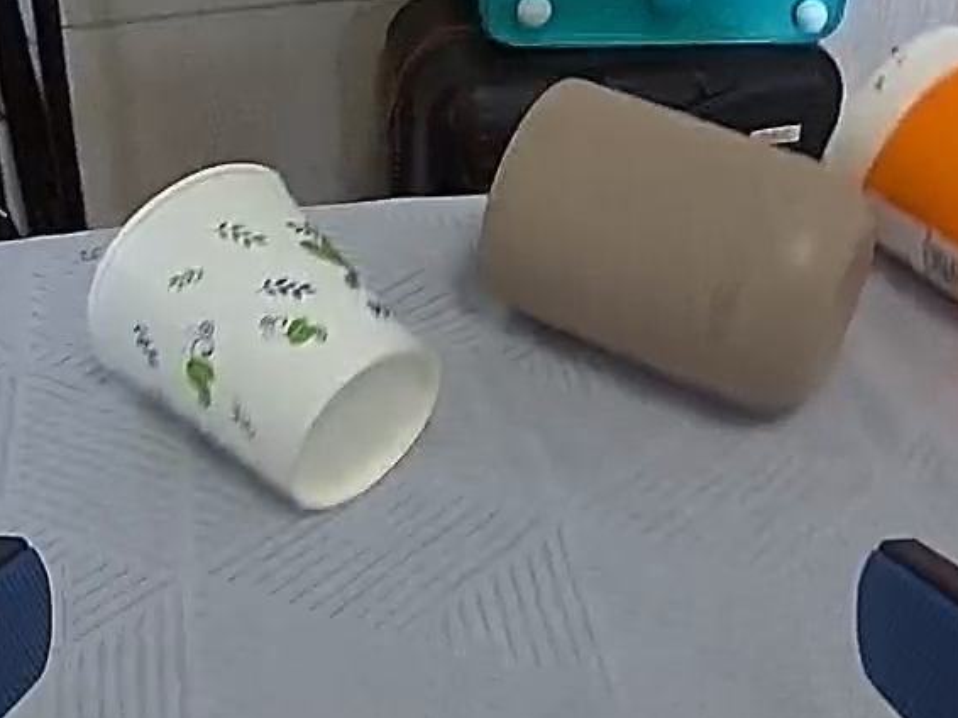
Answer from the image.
The black suitcase at 457,92 stays where it is. Does the beige MINISO cup at 701,253 need to be moved left or right to reach it?
Answer:
left
width of the beige MINISO cup at 701,253 less than 0.04 metres? Reply YES or NO.
Answer:
NO
For the black suitcase at 457,92 to reach the beige MINISO cup at 701,253, which vertical direction in the image does it need to move?
Answer:
down
If someone dragged the black suitcase at 457,92 to the beige MINISO cup at 701,253, would that drag bring the object closer to the camera or farther from it?
Answer:
closer
